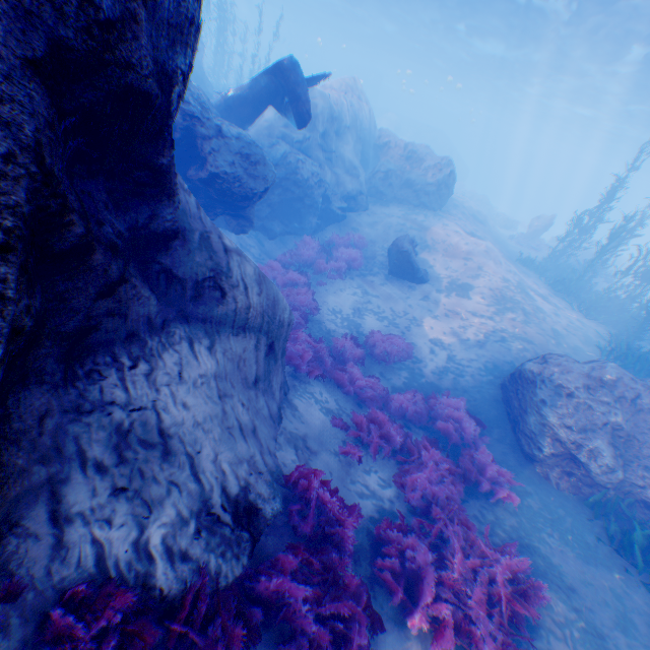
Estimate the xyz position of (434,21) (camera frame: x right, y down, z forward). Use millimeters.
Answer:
(9716, -26979, 28922)

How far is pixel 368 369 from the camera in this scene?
10078 millimetres

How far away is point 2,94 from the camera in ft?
5.12

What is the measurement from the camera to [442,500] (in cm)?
577

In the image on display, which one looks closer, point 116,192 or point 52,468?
point 52,468

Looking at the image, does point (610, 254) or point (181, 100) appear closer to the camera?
point (181, 100)

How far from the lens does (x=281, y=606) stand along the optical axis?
123 inches

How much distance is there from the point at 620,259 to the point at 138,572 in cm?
3803

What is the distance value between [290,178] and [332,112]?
5305 mm

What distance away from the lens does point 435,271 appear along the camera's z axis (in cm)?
1421

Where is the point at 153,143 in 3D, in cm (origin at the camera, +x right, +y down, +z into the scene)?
(-151, -160, 287)

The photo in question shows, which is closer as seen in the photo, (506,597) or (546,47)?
(506,597)

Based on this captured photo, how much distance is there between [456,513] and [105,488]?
5321 millimetres

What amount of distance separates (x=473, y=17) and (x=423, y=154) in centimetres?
1551

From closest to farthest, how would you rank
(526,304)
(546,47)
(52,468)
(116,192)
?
(52,468)
(116,192)
(526,304)
(546,47)

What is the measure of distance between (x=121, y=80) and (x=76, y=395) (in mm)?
2445

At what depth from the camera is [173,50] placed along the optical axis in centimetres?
239

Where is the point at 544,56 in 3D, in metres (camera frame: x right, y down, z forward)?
(17.78, -21.72, 26.28)

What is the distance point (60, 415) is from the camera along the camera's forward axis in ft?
8.69

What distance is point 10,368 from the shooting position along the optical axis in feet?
6.38

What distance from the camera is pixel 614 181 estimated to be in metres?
18.7

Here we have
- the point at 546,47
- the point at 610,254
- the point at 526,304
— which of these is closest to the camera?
the point at 526,304

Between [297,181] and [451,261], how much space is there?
25.0 ft
